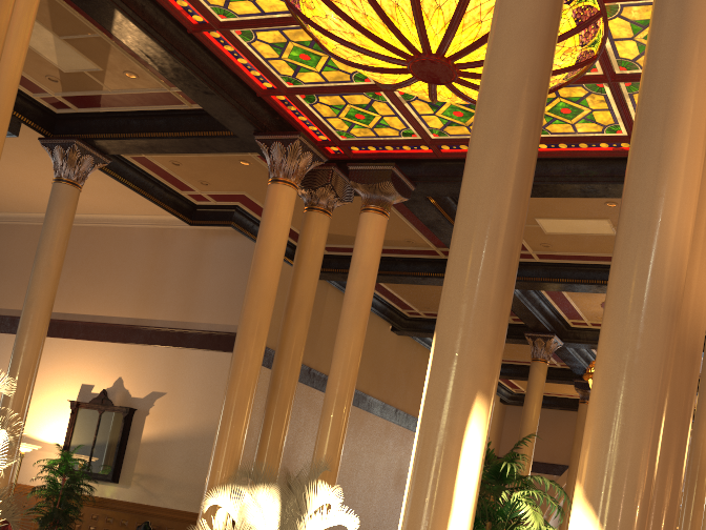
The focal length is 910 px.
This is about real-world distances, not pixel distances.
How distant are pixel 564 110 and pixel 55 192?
690 cm

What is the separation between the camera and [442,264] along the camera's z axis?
15746 millimetres

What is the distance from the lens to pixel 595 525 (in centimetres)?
369

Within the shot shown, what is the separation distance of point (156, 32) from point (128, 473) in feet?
27.0

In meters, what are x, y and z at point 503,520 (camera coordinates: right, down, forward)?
(0.80, 1.33, 4.64)

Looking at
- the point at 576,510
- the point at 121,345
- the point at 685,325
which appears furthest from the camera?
the point at 121,345

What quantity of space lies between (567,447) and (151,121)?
1737 centimetres

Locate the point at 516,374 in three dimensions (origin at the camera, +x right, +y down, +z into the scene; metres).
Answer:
(4.09, 2.69, 22.54)

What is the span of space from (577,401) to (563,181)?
1555 centimetres

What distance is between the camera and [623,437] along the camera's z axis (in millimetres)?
3766

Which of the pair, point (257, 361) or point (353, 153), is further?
point (353, 153)

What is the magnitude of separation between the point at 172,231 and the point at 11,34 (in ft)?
29.4

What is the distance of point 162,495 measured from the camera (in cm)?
1514

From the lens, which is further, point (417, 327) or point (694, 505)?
point (417, 327)

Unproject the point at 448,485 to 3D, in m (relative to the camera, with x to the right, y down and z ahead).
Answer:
(0.44, 1.00, 4.09)

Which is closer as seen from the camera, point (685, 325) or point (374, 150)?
point (685, 325)

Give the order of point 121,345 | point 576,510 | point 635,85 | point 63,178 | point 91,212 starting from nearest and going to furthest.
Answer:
point 576,510
point 635,85
point 63,178
point 121,345
point 91,212

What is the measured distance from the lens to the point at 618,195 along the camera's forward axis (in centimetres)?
1101

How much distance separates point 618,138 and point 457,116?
1.82m

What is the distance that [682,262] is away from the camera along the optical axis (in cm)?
402

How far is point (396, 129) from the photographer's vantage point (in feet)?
37.3

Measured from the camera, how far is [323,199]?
1212 cm

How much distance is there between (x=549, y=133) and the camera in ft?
34.7
